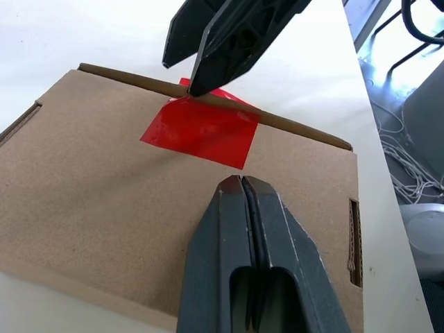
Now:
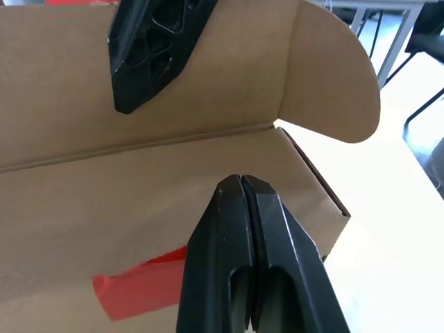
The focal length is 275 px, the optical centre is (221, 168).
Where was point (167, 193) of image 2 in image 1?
out of view
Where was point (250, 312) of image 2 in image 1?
on the gripper
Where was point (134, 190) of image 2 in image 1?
out of view
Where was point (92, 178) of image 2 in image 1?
out of view
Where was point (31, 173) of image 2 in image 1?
out of view
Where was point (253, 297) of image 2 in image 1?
on the gripper
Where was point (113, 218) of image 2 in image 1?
out of view
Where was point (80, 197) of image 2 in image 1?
out of view
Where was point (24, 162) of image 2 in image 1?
out of view
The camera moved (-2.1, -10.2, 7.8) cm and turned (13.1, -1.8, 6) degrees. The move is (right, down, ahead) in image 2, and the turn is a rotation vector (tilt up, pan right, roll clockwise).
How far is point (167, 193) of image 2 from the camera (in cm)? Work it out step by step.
Match in image 1: out of view, so can't triangulate
Depth by eye ≈ 13.0 cm
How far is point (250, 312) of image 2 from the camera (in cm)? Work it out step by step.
Match in image 1: it moves with the camera, so can't triangulate
Depth by eye ≈ 6.4 cm
